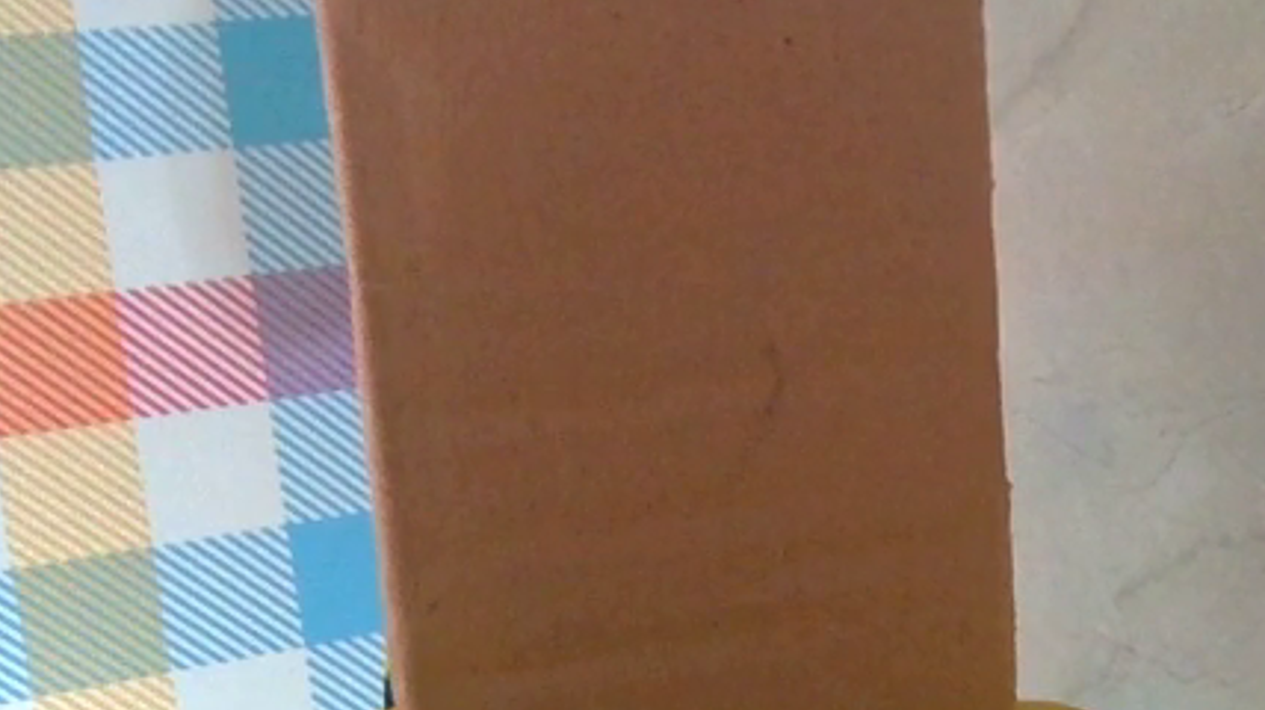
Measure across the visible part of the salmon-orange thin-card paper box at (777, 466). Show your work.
Actual size ≈ 4.1 cm
Endpoints: (376, 487), (999, 455)
Size in pixels = √((999 - 376)² + (487 - 455)²) = 624 px
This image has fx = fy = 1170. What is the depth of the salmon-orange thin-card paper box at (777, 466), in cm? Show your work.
Depth = focal length · actual size / size in pixels = 1170 · 4.1 / 624 = 7.7 cm
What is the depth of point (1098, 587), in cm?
43.6
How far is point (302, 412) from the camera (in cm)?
80.3
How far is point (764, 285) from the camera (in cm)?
7.6
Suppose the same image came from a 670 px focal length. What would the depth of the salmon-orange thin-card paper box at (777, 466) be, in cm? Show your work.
Depth = focal length · actual size / size in pixels = 670 · 4.1 / 624 = 4.4 cm
